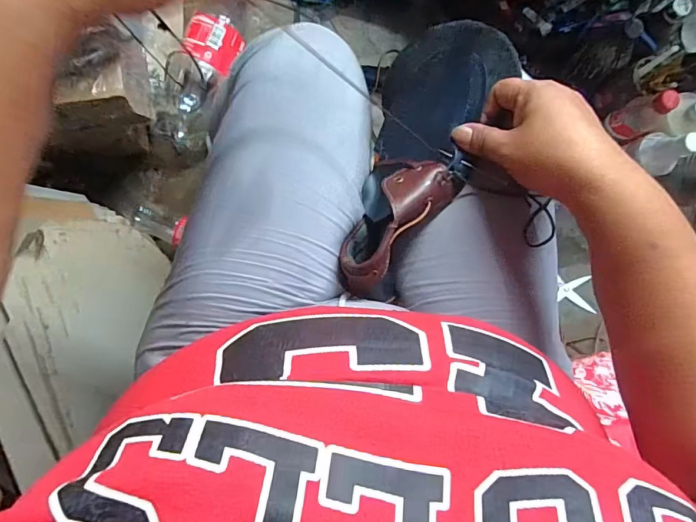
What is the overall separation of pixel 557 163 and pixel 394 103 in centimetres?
16.2

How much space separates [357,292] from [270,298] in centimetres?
7.0

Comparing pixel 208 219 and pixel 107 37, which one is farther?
pixel 107 37

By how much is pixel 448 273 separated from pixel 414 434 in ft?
0.628

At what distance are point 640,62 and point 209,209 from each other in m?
0.702

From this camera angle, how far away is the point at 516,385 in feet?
0.754

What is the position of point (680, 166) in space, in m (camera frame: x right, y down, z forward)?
(0.528, -0.149, 0.662)

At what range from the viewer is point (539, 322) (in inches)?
13.40

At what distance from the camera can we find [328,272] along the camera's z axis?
1.164 ft

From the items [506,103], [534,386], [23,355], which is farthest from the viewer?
[23,355]

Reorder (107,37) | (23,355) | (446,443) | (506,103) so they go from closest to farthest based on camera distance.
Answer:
(446,443) → (506,103) → (23,355) → (107,37)

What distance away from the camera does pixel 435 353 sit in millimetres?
234

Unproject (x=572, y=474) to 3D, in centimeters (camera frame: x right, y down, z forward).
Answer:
(8.3, 7.8, 15.7)

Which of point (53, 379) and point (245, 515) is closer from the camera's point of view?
point (245, 515)

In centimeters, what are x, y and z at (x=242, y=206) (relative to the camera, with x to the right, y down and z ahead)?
(-7.5, -4.0, 32.6)

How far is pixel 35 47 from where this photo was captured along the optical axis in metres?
0.202

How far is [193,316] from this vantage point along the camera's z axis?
13.01 inches

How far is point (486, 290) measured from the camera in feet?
1.104

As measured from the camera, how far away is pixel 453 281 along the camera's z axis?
1.134 ft

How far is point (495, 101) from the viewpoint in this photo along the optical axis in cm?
32.4

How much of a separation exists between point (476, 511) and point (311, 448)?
6.2 centimetres

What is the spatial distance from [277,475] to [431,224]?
0.245 metres
